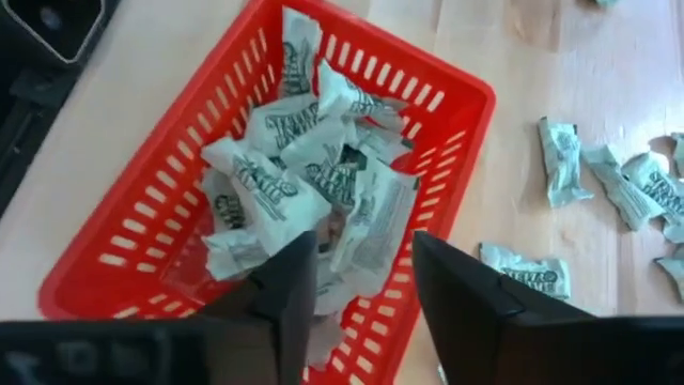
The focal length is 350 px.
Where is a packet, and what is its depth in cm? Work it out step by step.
Location: (542, 274)
Opposite edges: (480, 249), (570, 283)
Apparent span = sqrt((570 - 480)^2 + (283 - 249)^2) = 96 px
Actual span ≈ 5.3 cm
Depth = focal length * actual span / apparent span = 350 * 5.3 / 96 = 19.3 cm
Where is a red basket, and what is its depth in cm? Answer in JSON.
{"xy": [129, 273], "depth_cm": 13.7}
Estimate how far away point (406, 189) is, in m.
0.157
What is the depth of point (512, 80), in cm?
22.6
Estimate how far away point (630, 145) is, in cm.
22.5
